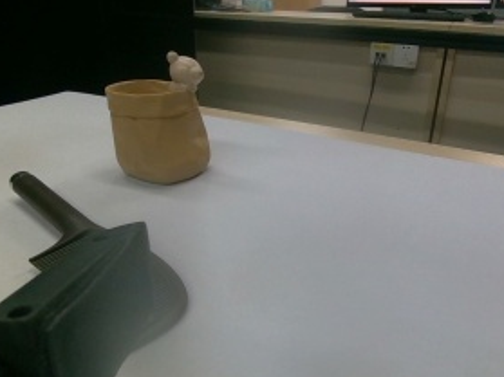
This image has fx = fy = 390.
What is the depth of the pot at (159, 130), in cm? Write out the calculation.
Real size ≈ 7.4 cm
Edge pixels: (113, 127), (200, 113)
Size in the image = √((200 - 113)² + (127 - 113)²) = 88 px
Distance from the camera = focal length · real size / size in the image = 390 · 7.4 / 88 = 32.8 cm
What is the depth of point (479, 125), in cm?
140.2
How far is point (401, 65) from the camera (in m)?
1.405
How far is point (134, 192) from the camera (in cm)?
33.1
